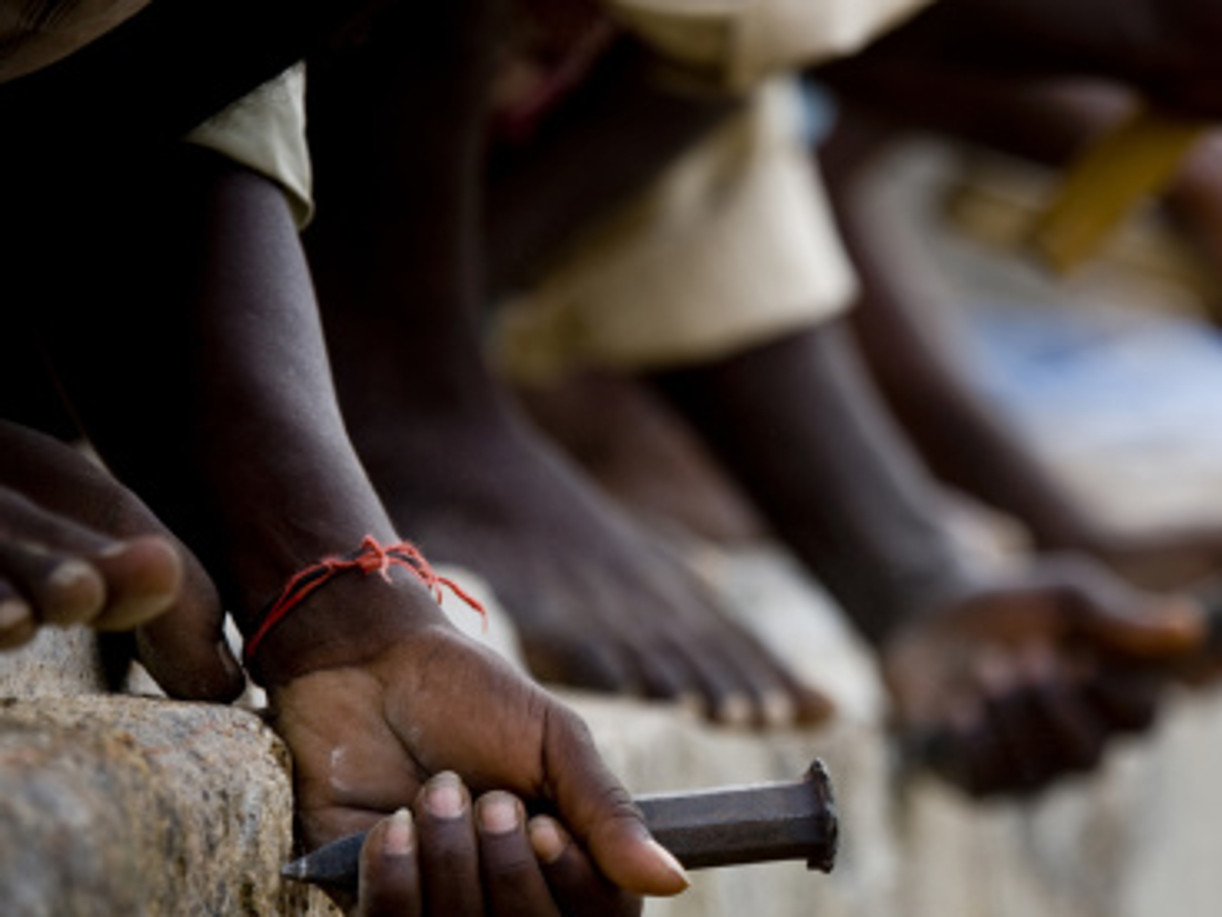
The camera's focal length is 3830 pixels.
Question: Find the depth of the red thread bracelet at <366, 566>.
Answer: Approx. 1.28 m

